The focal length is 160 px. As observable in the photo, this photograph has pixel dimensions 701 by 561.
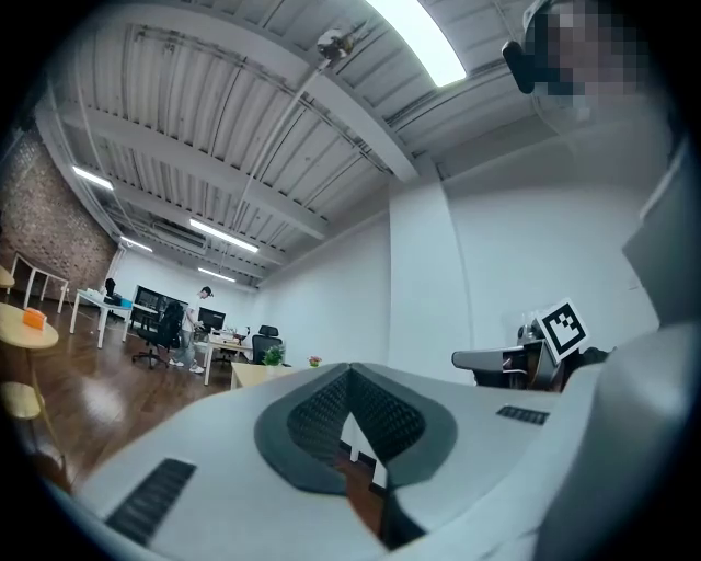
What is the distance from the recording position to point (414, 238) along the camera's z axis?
2000 millimetres

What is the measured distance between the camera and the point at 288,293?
5.470 metres

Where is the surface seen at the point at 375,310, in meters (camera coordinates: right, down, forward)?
(0.399, 0.499, 2.680)

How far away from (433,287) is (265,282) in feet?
27.160

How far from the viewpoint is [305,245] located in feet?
16.967

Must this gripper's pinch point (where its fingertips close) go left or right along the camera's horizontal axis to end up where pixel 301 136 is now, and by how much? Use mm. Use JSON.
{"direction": "left", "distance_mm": 857}

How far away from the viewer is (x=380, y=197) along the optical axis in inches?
123.83

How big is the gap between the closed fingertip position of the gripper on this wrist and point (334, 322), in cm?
331.2

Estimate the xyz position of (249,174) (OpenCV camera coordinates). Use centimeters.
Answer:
(-225.9, -235.3, 297.3)

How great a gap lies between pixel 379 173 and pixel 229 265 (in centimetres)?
791.9

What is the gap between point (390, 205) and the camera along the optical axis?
99.38 inches

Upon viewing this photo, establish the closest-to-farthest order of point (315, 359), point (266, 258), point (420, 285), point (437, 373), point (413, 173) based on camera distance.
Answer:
1. point (437, 373)
2. point (420, 285)
3. point (413, 173)
4. point (315, 359)
5. point (266, 258)

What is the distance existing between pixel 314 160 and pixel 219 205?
10.917ft

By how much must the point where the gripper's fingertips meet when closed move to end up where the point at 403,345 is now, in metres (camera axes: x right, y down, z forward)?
(0.557, 0.648, 1.553)

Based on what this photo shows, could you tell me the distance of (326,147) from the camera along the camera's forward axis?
2.474 metres

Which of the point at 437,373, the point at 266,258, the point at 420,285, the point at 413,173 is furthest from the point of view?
the point at 266,258

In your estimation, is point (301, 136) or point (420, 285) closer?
point (420, 285)

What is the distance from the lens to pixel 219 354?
6190 mm

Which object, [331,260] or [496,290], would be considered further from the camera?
[331,260]

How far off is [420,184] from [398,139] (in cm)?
81.6

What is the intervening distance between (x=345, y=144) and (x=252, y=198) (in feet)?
7.178

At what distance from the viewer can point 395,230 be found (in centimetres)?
227.6

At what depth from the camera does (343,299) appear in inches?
130.64

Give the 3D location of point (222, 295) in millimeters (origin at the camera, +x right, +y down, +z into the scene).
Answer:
(-7696, 897, 8503)

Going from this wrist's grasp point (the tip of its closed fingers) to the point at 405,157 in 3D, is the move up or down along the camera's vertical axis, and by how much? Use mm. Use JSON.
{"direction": "up", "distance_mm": 1796}

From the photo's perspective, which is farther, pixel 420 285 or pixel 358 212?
pixel 358 212

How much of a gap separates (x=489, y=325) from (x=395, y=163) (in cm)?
242.3
